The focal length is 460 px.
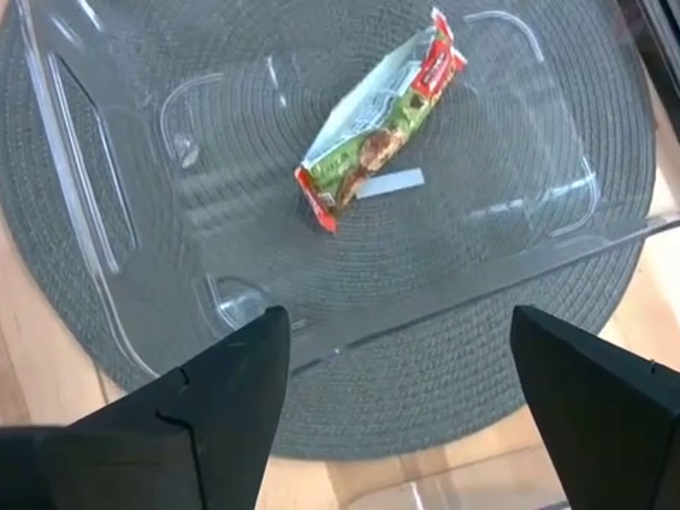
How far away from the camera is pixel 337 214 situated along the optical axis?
240 millimetres

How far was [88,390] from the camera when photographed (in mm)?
225

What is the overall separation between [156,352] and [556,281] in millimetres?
215

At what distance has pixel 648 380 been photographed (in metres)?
0.065

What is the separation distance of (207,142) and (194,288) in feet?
0.252

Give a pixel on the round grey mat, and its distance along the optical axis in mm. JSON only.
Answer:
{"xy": [471, 361], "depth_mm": 242}

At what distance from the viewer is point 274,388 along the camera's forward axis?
92 millimetres

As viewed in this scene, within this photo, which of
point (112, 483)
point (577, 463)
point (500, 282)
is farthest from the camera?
point (500, 282)

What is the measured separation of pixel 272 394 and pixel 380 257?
16.0 cm

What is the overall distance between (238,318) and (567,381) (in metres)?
0.180

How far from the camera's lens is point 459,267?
0.819 ft

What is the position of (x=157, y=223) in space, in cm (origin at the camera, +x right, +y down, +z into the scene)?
(-9.1, -1.6, 23.9)

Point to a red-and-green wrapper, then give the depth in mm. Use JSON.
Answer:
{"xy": [378, 121], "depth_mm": 229}

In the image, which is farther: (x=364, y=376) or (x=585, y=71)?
(x=585, y=71)

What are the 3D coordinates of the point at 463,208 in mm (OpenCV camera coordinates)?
(70, -26, 255)

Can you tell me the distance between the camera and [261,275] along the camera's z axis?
0.239 meters

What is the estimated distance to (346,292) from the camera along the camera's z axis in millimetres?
242

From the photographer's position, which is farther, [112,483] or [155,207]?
[155,207]

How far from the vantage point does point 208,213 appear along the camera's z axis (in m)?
0.241
